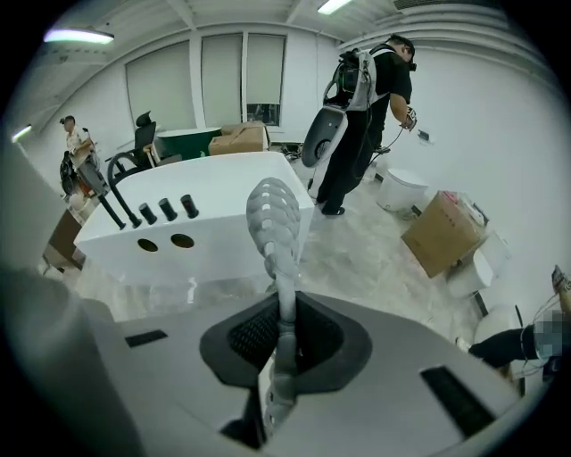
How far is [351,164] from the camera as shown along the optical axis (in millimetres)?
919

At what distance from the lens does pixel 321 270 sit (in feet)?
3.12

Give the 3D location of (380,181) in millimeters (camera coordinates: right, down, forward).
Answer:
(1736, -855, 2151)

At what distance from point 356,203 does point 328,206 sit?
0.53 meters

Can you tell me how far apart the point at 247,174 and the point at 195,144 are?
230.9 centimetres

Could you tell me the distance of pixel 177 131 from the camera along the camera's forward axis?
1939 millimetres

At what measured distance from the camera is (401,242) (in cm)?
118.8

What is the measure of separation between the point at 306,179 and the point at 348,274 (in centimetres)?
148.3

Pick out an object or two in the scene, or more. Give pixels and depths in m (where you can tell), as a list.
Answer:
- bathtub (222, 205): 0.503 m
- backpack (357, 99)
- cardboard box (443, 234)

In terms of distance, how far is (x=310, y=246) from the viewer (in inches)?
42.75

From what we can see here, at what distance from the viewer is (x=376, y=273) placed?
3.105 feet

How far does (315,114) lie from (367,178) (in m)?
1.99

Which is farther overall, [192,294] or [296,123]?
[296,123]

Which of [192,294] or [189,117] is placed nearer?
[192,294]

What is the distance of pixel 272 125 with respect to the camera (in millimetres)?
2717

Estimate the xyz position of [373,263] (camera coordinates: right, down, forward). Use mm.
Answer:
(727, 306, 1007)

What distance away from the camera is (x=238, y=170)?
0.73 meters

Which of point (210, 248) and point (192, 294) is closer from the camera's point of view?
point (210, 248)
